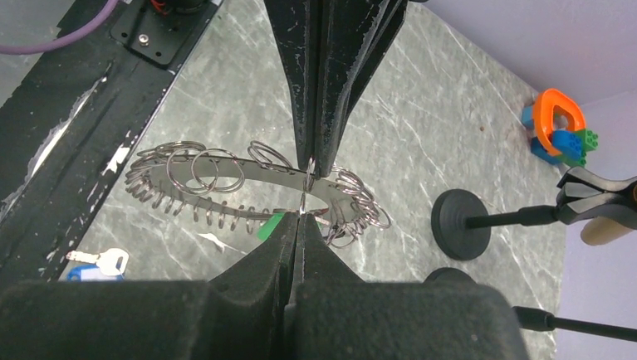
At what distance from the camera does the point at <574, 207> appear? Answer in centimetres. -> 35.7 centimetres
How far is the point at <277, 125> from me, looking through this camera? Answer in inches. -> 18.3 inches
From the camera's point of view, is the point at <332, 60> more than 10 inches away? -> no
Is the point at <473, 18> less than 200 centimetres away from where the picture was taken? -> yes
